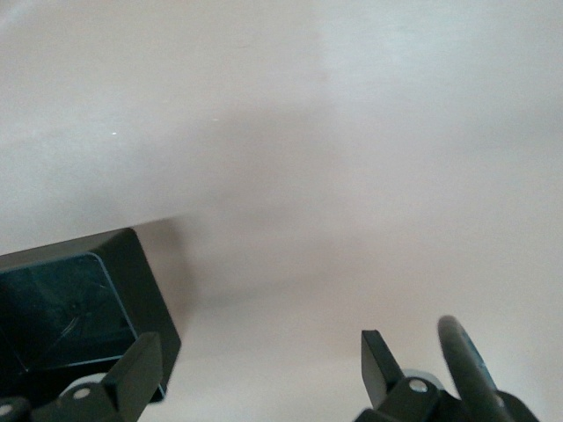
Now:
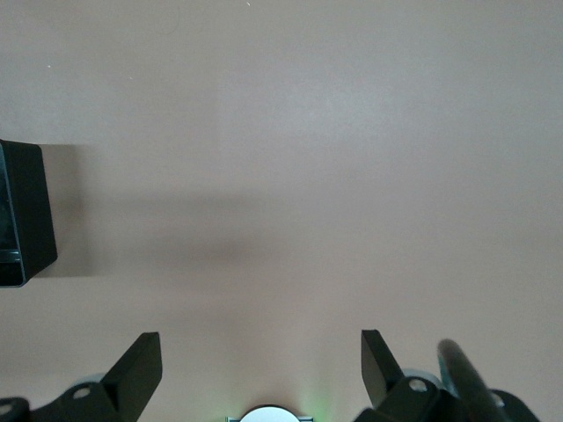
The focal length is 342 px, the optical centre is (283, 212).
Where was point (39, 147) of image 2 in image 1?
[131, 229]
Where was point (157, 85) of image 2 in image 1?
[252, 121]
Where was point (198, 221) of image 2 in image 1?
[339, 275]
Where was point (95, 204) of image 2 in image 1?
[211, 280]
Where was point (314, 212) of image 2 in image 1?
[494, 235]
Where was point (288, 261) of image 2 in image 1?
[464, 300]
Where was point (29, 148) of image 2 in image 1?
[125, 242]
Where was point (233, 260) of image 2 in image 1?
[391, 312]
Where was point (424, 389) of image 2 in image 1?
on the gripper
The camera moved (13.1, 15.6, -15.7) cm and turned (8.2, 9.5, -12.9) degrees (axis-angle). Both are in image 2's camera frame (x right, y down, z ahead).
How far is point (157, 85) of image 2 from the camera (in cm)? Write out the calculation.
In image 1: (252, 121)
Lens distortion: small
With the camera's turn undone = (252, 121) rotated by (-8.2, -9.5, 12.9) degrees = (211, 159)
Shift in y = 159 - 85 = 74 px
Pixels from centre = 159 - 212 = -53 px
Depth = (focal length · move down - pixels from centre · move ahead) / shift = (342 · 15.6 - (-53) · (-15.7)) / 74 = (5335.2 - 832.1) / 74 = 4503.1 / 74 = 60.9 cm
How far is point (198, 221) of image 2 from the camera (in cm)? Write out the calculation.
In image 1: (339, 275)
Lens distortion: small
With the camera's turn undone = (339, 275) rotated by (-8.2, -9.5, 12.9) degrees = (262, 331)
Shift in y = 331 - 221 = 110 px
Pixels from centre = 331 - 212 = 119 px
Depth = (focal length · move down - pixels from centre · move ahead) / shift = (342 · 15.6 - 119 · (-15.7)) / 110 = (5335.2 - (-1868.3)) / 110 = 7203.5 / 110 = 65.5 cm
